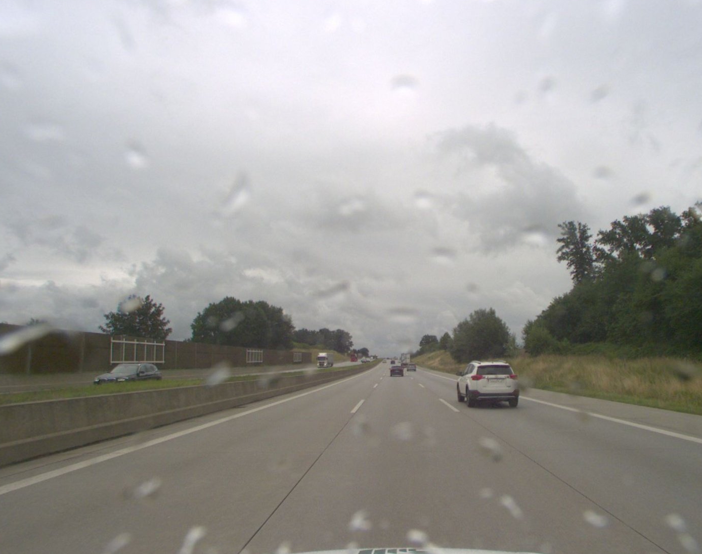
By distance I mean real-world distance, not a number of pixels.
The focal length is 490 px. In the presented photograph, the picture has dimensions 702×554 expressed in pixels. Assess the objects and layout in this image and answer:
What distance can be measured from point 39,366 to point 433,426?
119ft

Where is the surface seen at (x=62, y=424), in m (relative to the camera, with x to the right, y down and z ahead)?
(-5.52, 2.85, 9.61)

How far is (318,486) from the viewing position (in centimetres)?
594

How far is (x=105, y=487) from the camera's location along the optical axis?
6191 millimetres

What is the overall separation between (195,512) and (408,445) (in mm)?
4917

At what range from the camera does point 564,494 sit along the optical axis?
5.19 meters

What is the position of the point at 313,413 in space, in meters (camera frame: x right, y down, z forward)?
(-1.18, 4.40, 15.61)

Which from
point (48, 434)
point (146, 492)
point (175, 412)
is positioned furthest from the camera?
point (175, 412)

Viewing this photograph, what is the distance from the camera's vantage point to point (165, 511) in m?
5.04

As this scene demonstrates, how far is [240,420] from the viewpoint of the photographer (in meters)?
13.9

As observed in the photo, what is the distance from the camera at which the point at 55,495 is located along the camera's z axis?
5.89 metres

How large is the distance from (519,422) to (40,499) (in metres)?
10.4

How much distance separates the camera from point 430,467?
6.86 meters

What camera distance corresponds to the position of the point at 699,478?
18.9ft

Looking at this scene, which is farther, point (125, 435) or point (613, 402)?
point (613, 402)

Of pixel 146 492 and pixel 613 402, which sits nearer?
pixel 146 492

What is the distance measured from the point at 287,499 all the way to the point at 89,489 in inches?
105

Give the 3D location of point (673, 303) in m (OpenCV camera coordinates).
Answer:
(31.06, 2.42, 44.99)

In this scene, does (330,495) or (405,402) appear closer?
(330,495)

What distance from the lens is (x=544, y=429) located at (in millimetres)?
10551

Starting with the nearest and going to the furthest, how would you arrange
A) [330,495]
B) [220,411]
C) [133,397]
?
[330,495]
[133,397]
[220,411]

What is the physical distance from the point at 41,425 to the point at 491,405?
13757mm

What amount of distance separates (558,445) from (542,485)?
132 inches
